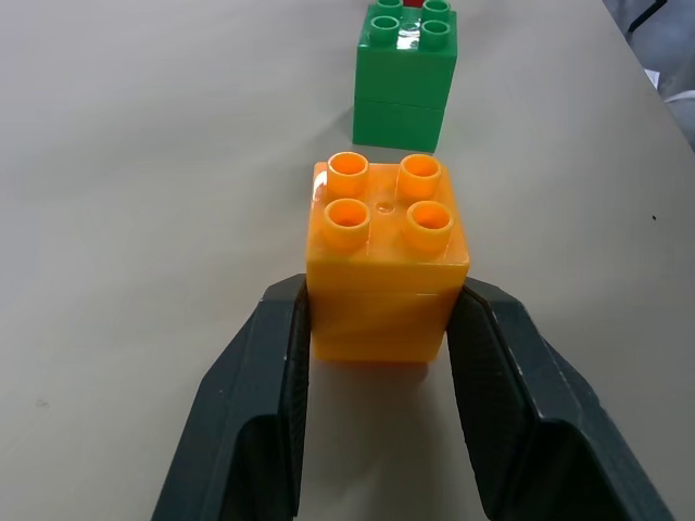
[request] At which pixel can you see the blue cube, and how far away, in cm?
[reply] The camera can't see the blue cube from here.
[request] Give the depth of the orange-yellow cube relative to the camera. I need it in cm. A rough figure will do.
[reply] 8 centimeters
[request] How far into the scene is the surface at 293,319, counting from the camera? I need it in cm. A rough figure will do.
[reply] 8 centimeters
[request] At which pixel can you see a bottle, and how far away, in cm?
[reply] There isn't a bottle in this view.
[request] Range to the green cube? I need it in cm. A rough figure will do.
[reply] 15 centimeters
